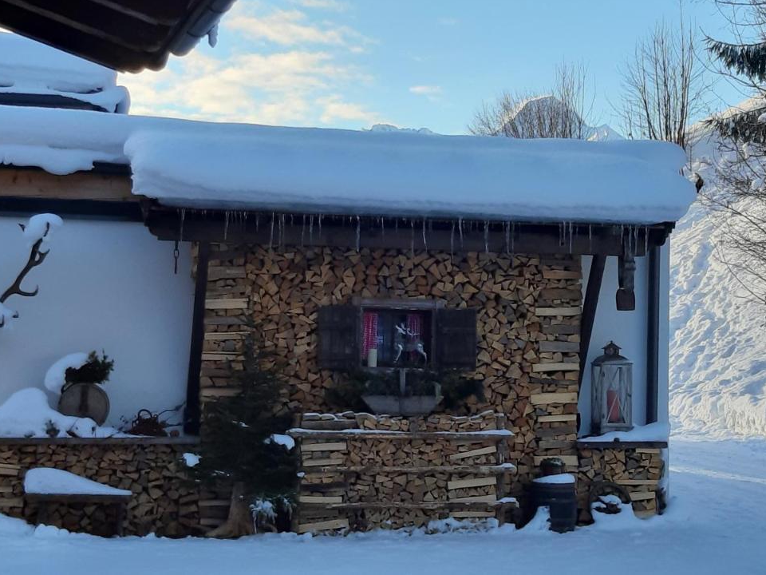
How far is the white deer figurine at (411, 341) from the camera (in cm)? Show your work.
Endpoints: (405, 322), (405, 362)
True size: about 34.3 cm
Size in pixels = 362 - 322 = 40 px
Focal length: about 930 px
Distance = focal length * true size / size in pixels = 930 * 34.3 / 40 = 797.5 cm
